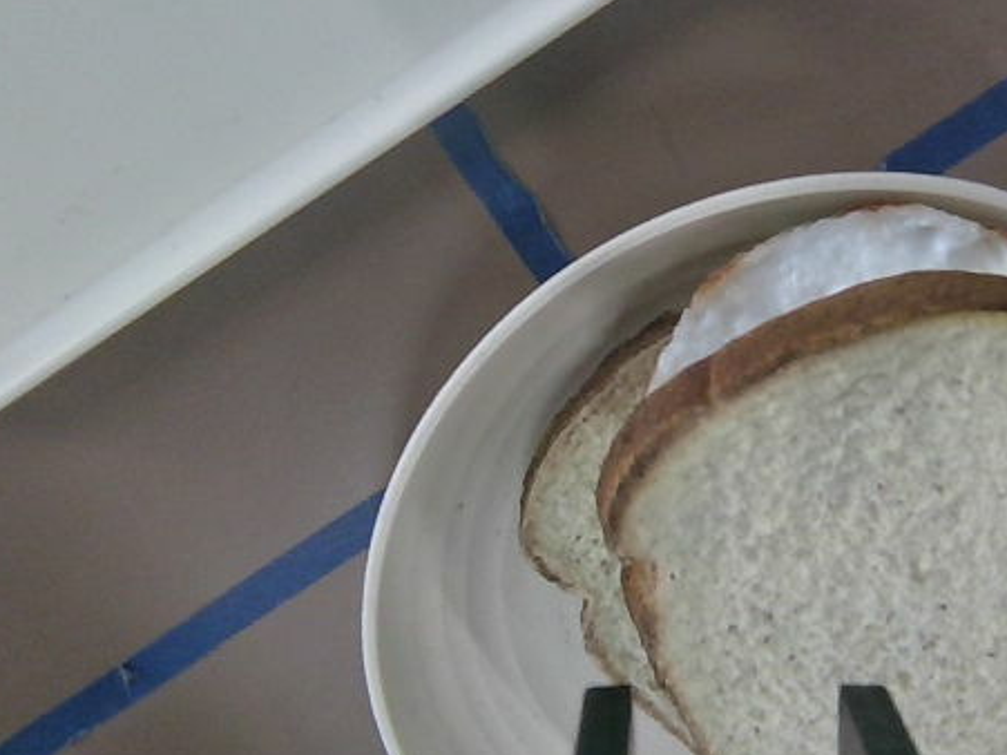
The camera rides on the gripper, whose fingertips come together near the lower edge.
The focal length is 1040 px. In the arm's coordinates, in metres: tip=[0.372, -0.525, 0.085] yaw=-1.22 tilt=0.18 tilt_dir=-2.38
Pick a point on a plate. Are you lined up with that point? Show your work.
Plate: at (478, 664)
Spot straight below the gripper: (704, 614)
Gap right in the image: about -0.049 m
Gap up in the image: about -0.028 m
Image right, in the arm's axes = (cos(yaw), sin(yaw)) = (cos(-1.22), sin(-1.22)) = (0.344, -0.939)
Image up, in the arm's axes = (-sin(yaw), cos(yaw)) = (0.939, 0.344)
Move = gap right * image right + gap up * image up = -0.049 * (0.344, -0.939) + (-0.028) * (0.939, 0.344) = (-0.043, 0.036) m
Target = tip + move = (0.372, -0.525) + (-0.043, 0.036) = (0.329, -0.489) m
Distance to move = sqrt((-0.043)^2 + 0.036^2) = 0.056 m
Lined up (within 0.02 m)? 0.056 >= 0.02, so no
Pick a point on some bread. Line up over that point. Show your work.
Bread: at (889, 492)
Spot straight below the gripper: (704, 614)
Gap right in the image: about 0.034 m
Gap up in the image: about 0.026 m
Image right, in the arm's axes = (cos(yaw), sin(yaw)) = (cos(-1.22), sin(-1.22)) = (0.344, -0.939)
Image up, in the arm's axes = (-sin(yaw), cos(yaw)) = (0.939, 0.344)
Move = gap right * image right + gap up * image up = 0.034 * (0.344, -0.939) + 0.026 * (0.939, 0.344) = (0.036, -0.023) m
Target = tip + move = (0.372, -0.525) + (0.036, -0.023) = (0.408, -0.548) m
Distance to move = sqrt(0.036^2 + (-0.023)^2) = 0.043 m
Lined up already (within 0.02 m)? 0.043 >= 0.02, so no
